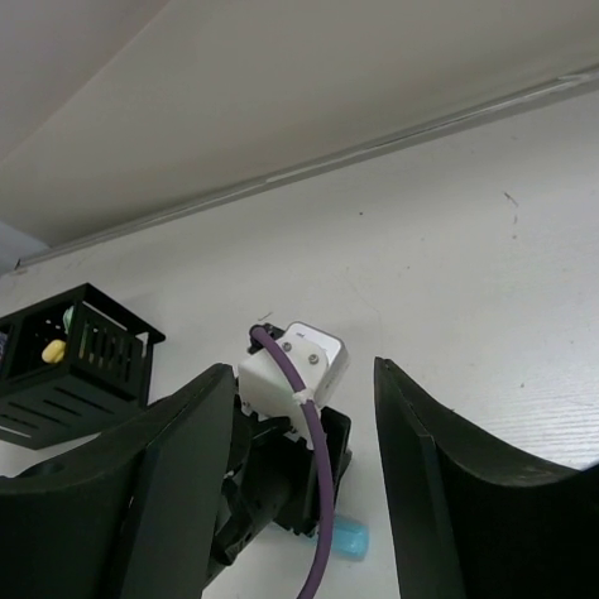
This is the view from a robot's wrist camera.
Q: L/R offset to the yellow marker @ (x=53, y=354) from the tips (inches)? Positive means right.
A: -9.7
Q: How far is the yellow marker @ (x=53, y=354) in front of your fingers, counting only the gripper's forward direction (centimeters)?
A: 18.8
